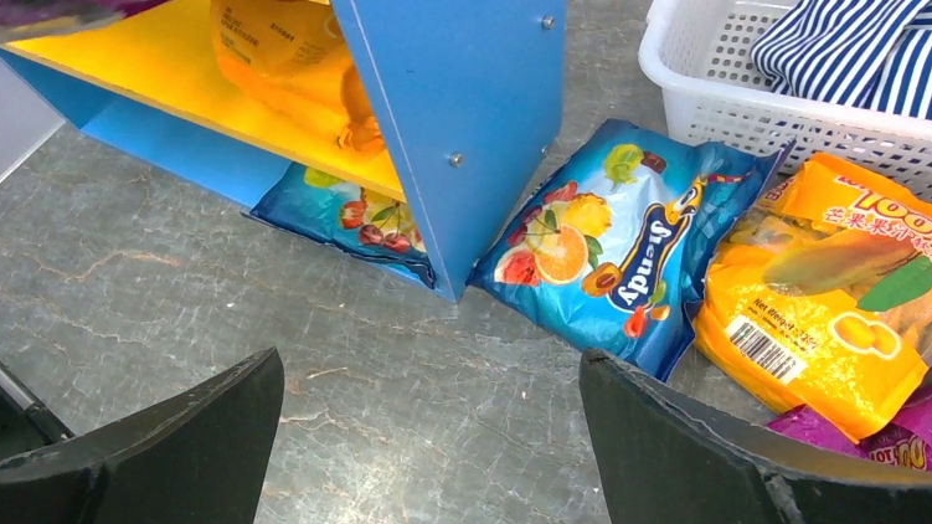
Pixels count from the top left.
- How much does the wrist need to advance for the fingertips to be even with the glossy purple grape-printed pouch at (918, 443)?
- 4.1 centimeters
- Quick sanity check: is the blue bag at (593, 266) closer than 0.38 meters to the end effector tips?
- yep
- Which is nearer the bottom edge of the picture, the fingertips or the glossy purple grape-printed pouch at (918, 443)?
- the glossy purple grape-printed pouch at (918, 443)
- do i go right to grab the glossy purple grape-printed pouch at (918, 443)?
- yep
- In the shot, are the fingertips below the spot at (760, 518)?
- nope
